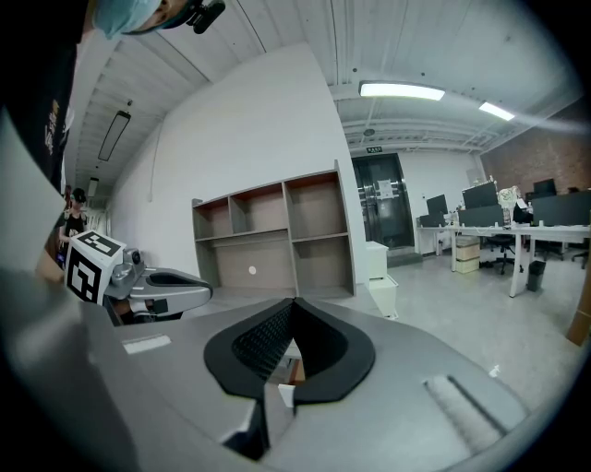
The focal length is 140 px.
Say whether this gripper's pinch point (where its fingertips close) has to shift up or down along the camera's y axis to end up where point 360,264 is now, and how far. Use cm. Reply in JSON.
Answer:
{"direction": "down", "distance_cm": 10.6}

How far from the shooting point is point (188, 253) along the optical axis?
35.57 inches

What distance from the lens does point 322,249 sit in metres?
0.70

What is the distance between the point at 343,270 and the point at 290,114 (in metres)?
0.98

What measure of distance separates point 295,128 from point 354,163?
3.25 m

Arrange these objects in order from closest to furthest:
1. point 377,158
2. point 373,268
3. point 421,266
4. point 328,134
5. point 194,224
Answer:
point 328,134 < point 194,224 < point 373,268 < point 421,266 < point 377,158

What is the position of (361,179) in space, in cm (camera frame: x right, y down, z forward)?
(167.8, -138.9, 327.7)

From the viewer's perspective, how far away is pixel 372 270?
1029 millimetres

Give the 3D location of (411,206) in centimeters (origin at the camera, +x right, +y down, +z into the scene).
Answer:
(285.7, -66.6, 285.0)

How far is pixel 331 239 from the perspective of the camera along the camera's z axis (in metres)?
0.69

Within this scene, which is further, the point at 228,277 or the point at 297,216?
the point at 228,277

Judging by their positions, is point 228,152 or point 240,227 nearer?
point 240,227

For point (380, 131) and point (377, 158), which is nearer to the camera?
point (380, 131)

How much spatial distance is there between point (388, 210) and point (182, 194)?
3.91 m

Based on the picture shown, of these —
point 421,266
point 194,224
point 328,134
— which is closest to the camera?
point 328,134

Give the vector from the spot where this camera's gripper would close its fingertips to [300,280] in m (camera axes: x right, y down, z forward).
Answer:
(0.025, 0.185, 0.556)

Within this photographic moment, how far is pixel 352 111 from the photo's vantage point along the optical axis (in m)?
1.80

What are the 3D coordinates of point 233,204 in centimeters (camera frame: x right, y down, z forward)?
(-34.1, -15.3, 69.5)

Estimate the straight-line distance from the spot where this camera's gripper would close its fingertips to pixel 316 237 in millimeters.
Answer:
480

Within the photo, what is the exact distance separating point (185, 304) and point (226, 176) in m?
0.89

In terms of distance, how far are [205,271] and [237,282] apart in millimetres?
222

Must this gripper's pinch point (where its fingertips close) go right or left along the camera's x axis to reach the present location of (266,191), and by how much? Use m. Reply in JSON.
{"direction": "left", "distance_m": 0.152}

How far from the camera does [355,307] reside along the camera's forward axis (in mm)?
456

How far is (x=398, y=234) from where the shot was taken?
3035 mm

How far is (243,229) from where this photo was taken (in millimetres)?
753

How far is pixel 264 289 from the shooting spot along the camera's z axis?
760 millimetres

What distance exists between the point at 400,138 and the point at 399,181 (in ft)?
3.55
